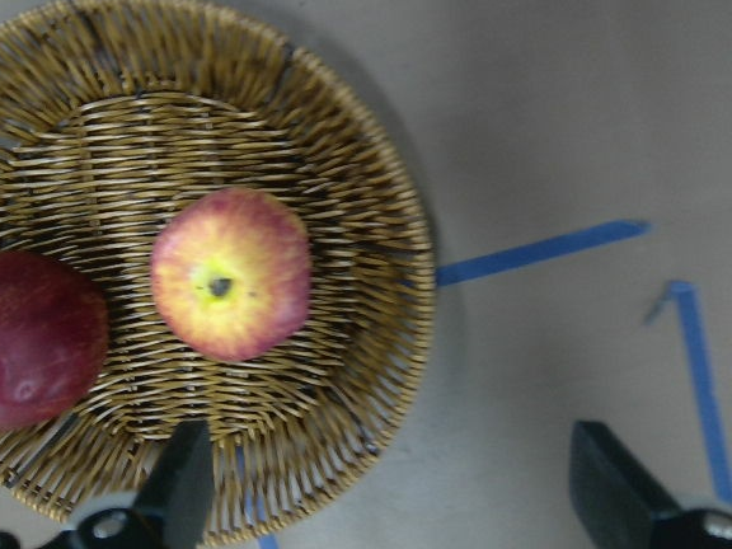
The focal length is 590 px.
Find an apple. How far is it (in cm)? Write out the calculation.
Pixel: (230, 262)
Opposite edges: (231, 187), (231, 361)
Size in the image = 361 - 187 = 174 px
Actual size ≈ 7.8 cm
Depth = focal length × actual size / size in the image = 590 × 7.8 / 174 = 26.4 cm
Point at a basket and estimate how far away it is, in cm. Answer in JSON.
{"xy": [101, 111], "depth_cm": 29.5}
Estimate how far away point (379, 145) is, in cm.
26.8
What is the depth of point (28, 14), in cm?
25.6
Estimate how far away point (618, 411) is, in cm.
32.5
